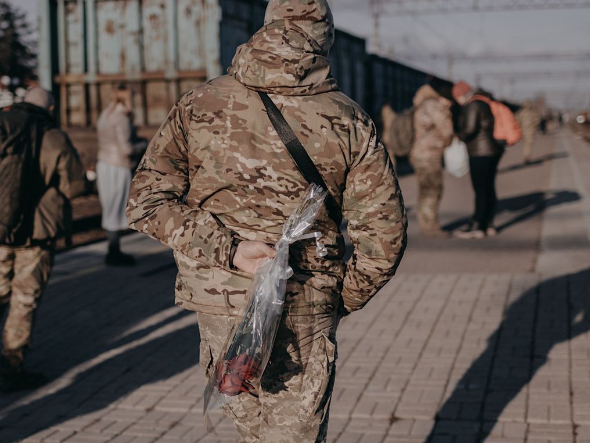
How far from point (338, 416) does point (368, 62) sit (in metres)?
18.9

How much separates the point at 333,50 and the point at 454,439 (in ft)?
48.0

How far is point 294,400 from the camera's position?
2.51 metres

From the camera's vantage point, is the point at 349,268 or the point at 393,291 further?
the point at 393,291

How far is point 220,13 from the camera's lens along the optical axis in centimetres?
1243

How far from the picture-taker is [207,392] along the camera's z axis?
251 centimetres

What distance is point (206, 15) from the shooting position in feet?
40.9

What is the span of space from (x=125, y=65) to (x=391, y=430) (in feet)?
31.7

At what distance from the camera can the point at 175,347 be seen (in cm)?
592

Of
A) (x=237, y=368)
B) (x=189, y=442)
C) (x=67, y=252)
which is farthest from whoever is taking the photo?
(x=67, y=252)

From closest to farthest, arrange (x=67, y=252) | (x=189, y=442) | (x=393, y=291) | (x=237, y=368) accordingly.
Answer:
(x=237, y=368), (x=189, y=442), (x=393, y=291), (x=67, y=252)

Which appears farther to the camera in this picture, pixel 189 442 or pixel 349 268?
pixel 189 442

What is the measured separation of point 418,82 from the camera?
32719 mm

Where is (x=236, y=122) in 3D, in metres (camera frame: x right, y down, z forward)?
(-0.17, -0.28, 2.44)

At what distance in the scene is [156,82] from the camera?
41.7ft

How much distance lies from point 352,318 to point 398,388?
1.66m

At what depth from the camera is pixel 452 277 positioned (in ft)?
26.4

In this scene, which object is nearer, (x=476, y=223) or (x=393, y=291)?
(x=393, y=291)

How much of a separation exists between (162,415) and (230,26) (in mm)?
9258

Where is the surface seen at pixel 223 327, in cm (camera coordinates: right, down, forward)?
(-21, 31, 251)

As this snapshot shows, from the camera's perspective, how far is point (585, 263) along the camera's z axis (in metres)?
8.40

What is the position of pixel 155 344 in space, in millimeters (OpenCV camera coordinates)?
(-984, 866, 6002)

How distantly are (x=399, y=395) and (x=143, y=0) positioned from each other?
955cm
